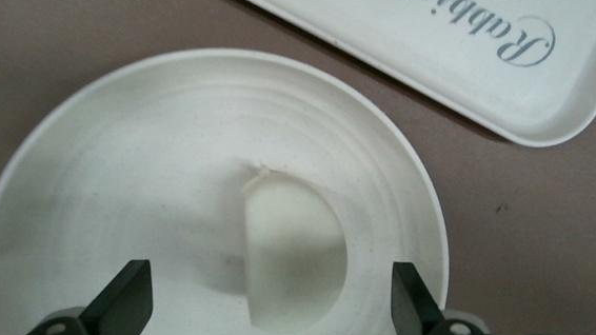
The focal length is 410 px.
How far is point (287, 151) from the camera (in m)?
0.185
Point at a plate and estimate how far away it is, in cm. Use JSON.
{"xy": [116, 180], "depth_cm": 17.7}
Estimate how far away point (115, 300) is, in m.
0.123
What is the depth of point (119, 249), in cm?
18.2
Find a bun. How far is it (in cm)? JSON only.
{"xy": [294, 249], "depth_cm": 17.1}
